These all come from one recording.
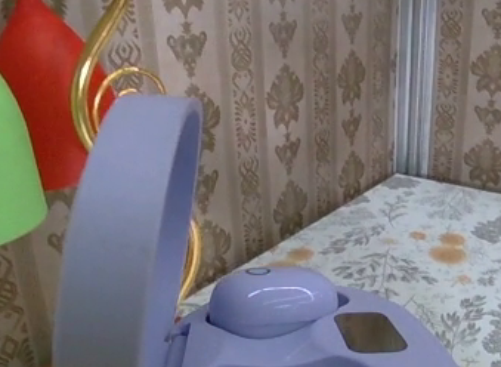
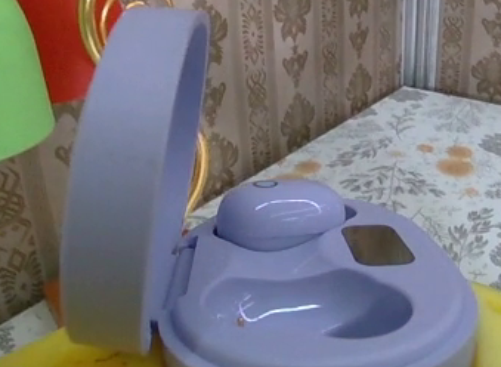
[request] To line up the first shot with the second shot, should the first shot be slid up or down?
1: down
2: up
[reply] 2
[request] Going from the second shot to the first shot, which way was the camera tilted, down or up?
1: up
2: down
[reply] 1
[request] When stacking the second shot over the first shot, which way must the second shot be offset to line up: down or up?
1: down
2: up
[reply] 1
